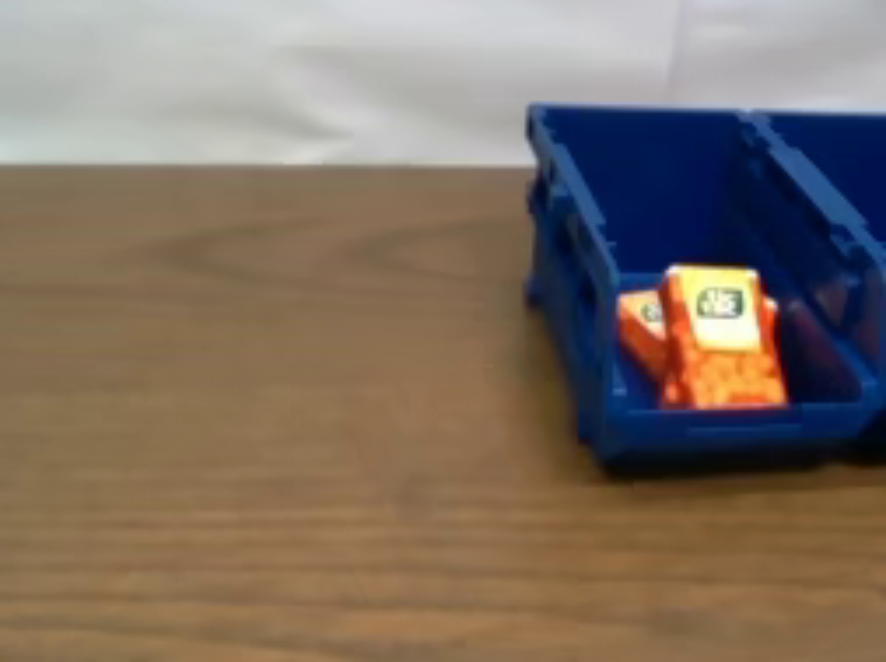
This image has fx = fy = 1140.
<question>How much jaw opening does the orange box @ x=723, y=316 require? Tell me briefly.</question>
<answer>Maybe 40 millimetres.</answer>
